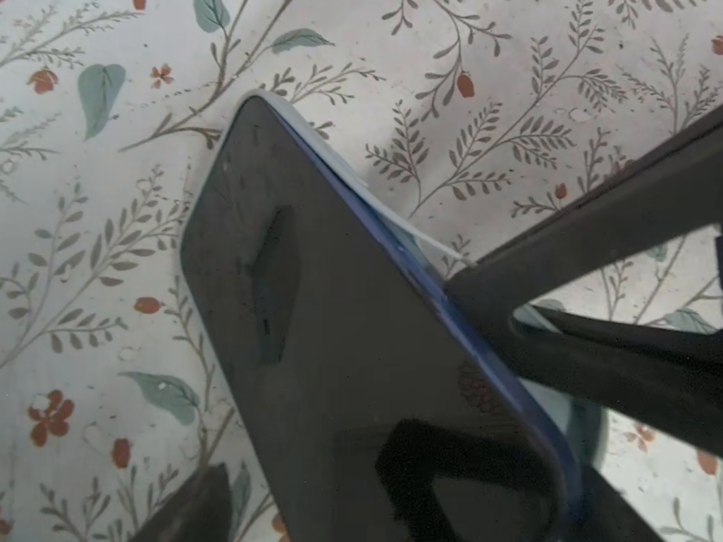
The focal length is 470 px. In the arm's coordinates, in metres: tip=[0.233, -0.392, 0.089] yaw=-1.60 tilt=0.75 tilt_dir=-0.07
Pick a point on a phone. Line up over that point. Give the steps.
Phone: at (423, 473)
Going straight down, the gripper lands at: (389, 483)
Gap right in the picture ≈ 0.007 m
Gap up in the picture ≈ 0.003 m
Picture right, in the arm's axes = (cos(yaw), sin(yaw)) = (cos(-1.60), sin(-1.60)) = (-0.029, -1.000)
Picture up, in the arm's axes = (-sin(yaw), cos(yaw)) = (1.000, -0.029)
Move = gap right * picture right + gap up * picture up = 0.007 * (-0.029, -1.000) + 0.003 * (1.000, -0.029) = (0.003, -0.007) m
Target = tip + move = (0.233, -0.392) + (0.003, -0.007) = (0.236, -0.399) m
Length of the move = sqrt(0.003^2 + (-0.007)^2) = 0.008 m
Lined up before moving (within 0.02 m)? 0.008 < 0.02, so yes
